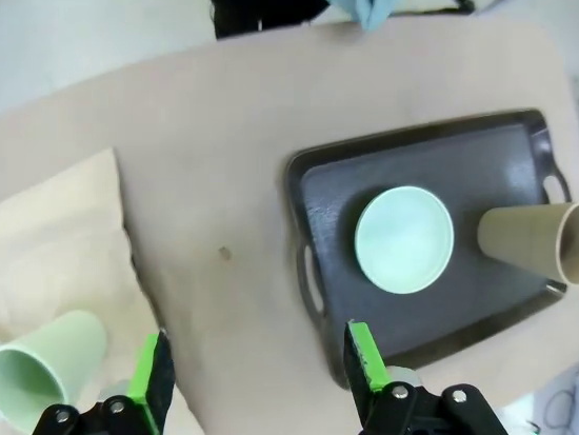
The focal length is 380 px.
sensor-to-spot at pixel (83, 84) distance	396mm.
the spot at pixel (82, 5) camera depth	1149mm.
the spot at pixel (34, 398) distance to camera	276mm.
